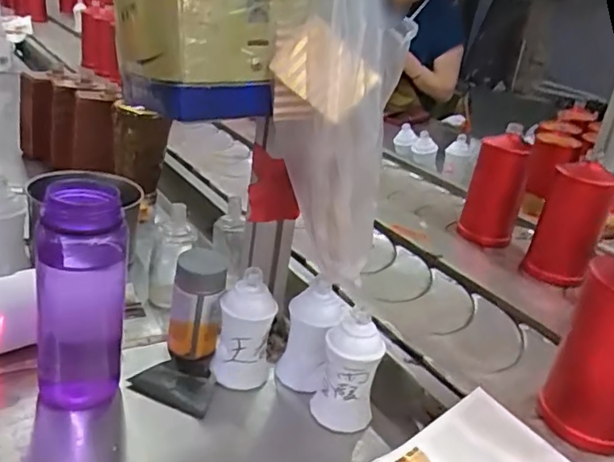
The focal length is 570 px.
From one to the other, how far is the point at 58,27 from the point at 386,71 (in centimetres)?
203.5

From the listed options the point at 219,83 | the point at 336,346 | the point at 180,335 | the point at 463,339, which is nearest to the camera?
the point at 219,83

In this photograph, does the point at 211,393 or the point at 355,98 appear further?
the point at 211,393

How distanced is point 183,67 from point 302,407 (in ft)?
1.129

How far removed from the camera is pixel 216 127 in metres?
1.177

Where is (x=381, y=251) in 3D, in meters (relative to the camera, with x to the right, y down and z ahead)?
(0.109, 0.030, 0.845)

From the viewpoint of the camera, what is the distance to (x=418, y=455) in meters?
0.437

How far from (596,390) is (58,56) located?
1968 millimetres

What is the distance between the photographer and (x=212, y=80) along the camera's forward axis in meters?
0.454

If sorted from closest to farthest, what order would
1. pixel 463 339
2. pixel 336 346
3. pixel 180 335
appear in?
pixel 336 346 → pixel 180 335 → pixel 463 339

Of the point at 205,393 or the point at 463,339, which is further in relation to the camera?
the point at 463,339

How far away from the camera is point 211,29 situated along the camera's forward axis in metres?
0.444

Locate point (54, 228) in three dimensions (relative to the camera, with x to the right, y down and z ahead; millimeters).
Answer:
(-194, -2, 441)

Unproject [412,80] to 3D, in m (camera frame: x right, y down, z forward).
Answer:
(0.370, -0.527, 2.011)

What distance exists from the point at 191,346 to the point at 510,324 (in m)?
0.385

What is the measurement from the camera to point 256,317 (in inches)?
21.61

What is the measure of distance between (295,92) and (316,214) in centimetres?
10.6

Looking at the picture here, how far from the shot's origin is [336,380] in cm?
52.8

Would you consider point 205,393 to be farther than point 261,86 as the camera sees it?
Yes

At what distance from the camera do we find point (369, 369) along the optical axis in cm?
51.9

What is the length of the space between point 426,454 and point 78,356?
1.078 ft

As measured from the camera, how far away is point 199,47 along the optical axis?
17.40 inches

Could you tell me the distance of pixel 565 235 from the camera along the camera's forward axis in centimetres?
85.3
